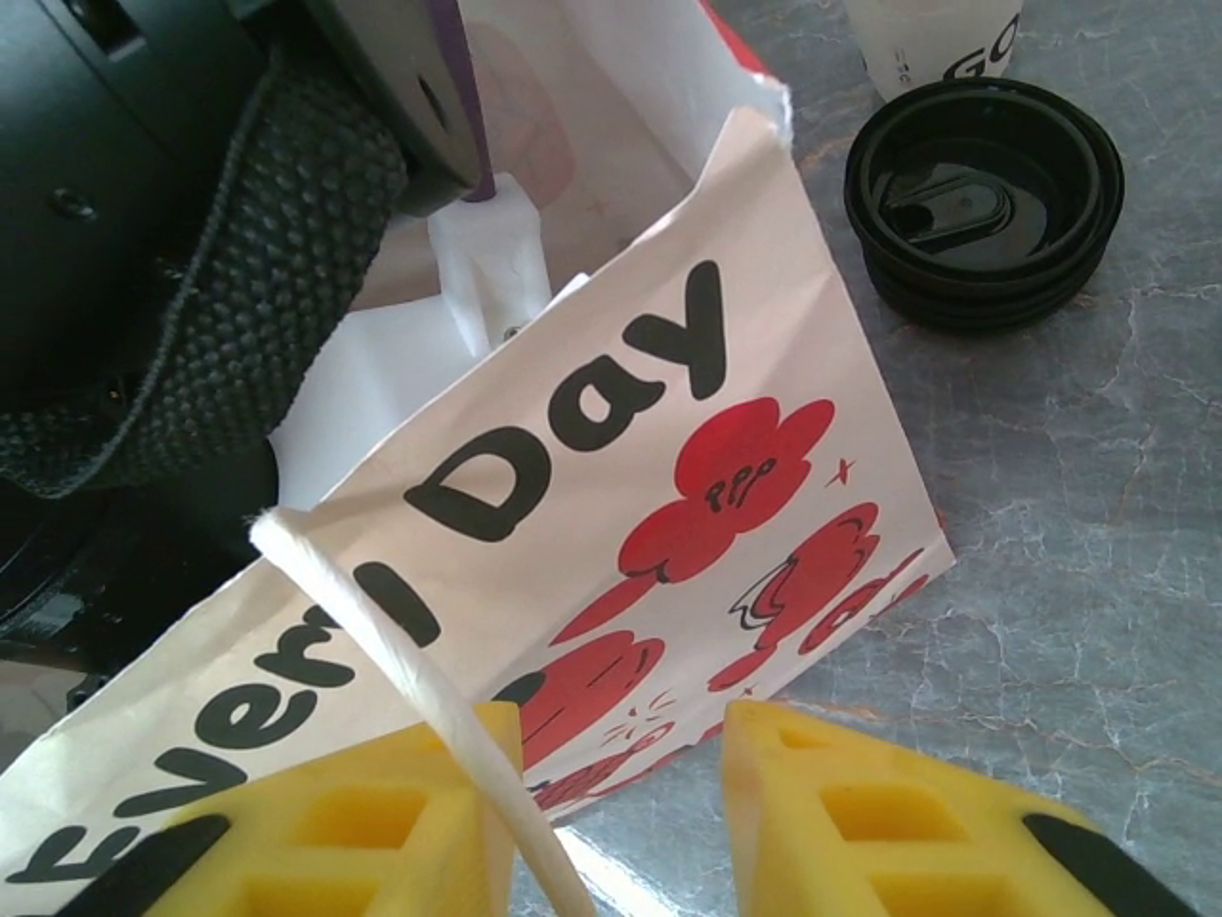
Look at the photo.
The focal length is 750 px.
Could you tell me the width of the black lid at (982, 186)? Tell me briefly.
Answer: Around 9.1cm across.
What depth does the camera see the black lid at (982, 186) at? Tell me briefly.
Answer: The depth is 27.8cm.
